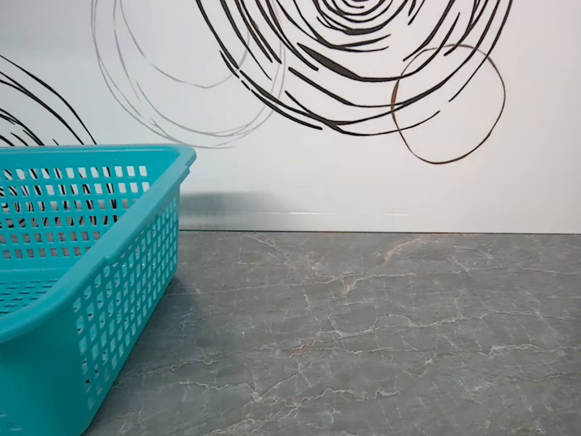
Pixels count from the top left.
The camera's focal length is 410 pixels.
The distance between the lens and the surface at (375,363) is 28.2 centimetres.
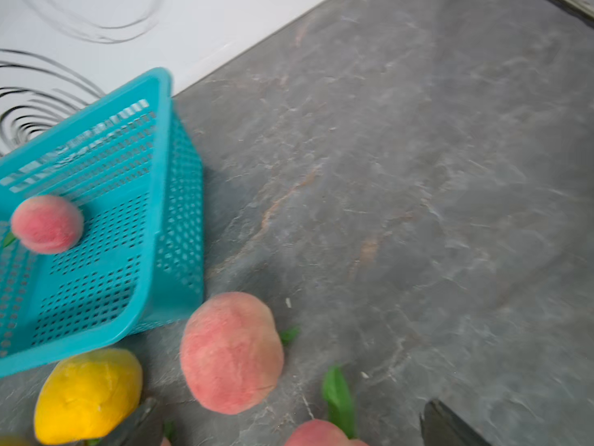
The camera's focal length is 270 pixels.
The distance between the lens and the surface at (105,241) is 37.3 centimetres.
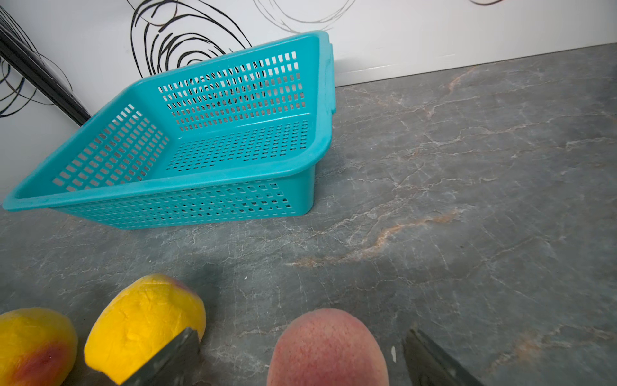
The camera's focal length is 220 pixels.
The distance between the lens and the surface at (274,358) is 12.6 centimetres.
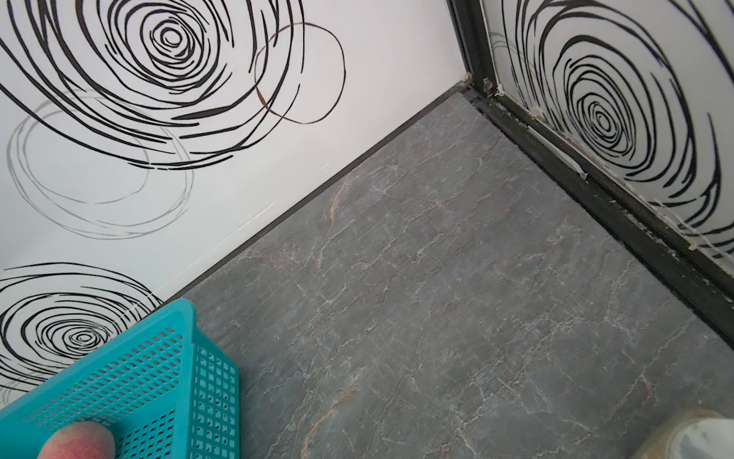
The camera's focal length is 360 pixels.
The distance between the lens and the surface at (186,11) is 39.9 centimetres.
